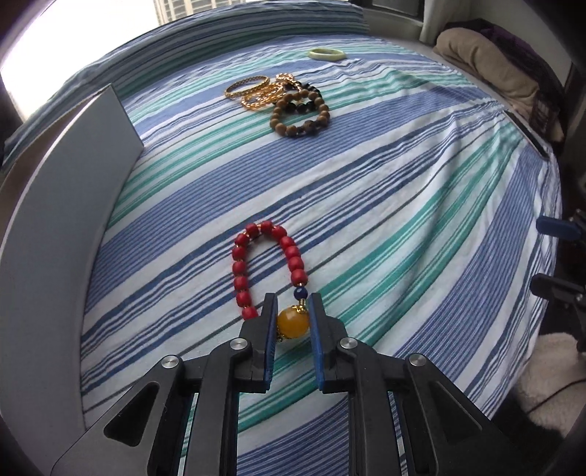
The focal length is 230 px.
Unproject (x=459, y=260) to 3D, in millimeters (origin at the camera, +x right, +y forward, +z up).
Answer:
(133, 142, -14)

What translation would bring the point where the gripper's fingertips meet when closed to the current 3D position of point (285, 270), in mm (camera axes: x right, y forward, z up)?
(-4, 15, 16)

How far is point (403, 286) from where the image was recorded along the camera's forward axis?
0.135 m

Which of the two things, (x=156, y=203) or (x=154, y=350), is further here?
(x=156, y=203)

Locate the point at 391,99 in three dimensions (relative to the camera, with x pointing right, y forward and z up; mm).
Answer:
(141, 249, 201)

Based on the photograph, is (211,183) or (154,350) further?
(211,183)

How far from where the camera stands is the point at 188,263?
0.492 feet

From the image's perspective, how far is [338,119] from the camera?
223mm

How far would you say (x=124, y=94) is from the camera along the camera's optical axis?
12.76 inches

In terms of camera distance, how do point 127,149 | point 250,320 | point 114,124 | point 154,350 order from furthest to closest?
point 127,149
point 114,124
point 154,350
point 250,320

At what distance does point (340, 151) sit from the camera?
19.6 centimetres

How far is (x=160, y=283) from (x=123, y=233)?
7.2cm

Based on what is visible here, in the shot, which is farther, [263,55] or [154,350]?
[263,55]

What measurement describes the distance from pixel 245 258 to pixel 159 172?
0.141 metres

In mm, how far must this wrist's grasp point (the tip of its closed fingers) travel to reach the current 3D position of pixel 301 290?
9

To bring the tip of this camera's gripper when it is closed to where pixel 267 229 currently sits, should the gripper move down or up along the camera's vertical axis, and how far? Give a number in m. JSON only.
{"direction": "up", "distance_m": 0.044}

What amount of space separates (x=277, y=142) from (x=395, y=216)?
0.421 ft

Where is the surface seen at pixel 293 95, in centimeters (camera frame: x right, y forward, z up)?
(0.3, 22.7, 17.3)

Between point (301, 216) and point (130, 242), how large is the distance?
148 millimetres

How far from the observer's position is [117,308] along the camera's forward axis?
0.133 metres

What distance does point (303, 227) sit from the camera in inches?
6.28

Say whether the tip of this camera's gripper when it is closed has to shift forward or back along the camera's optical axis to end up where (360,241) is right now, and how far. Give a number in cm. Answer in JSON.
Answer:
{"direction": "forward", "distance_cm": 2.3}

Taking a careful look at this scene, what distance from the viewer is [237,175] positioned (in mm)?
186

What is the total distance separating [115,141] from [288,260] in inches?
8.52

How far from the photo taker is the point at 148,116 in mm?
261

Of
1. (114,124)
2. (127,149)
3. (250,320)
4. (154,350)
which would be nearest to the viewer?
(250,320)

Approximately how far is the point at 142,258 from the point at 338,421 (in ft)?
0.594
